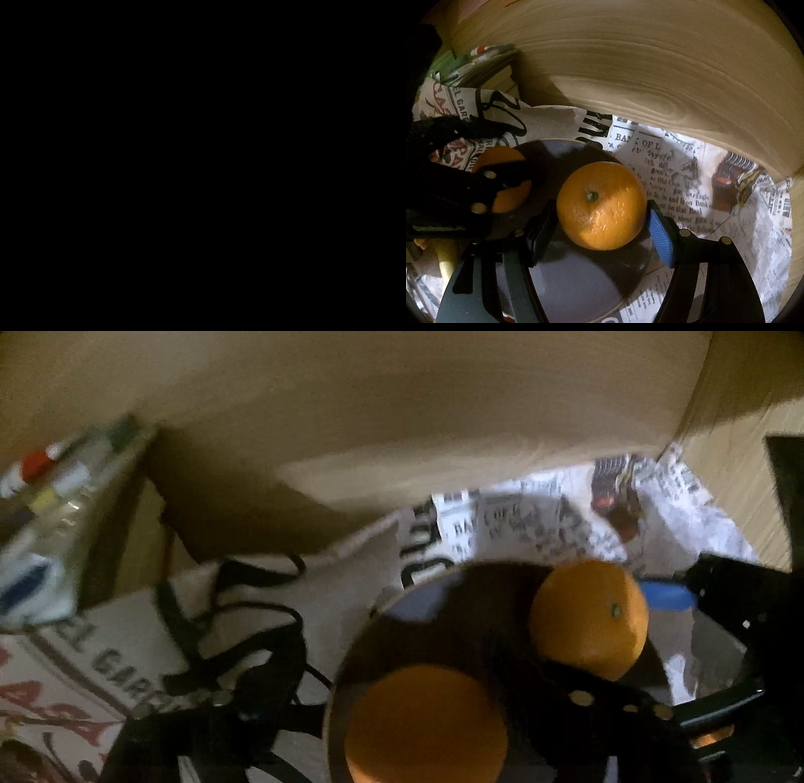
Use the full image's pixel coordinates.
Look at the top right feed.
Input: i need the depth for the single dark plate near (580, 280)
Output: 4.2 inches.
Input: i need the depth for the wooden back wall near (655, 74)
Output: 5.3 inches.
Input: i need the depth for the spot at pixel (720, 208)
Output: 5.8 inches.
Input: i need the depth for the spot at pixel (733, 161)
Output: 6.2 inches.
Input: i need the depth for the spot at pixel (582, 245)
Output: 3.9 inches.
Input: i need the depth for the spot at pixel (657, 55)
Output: 4.5 inches.
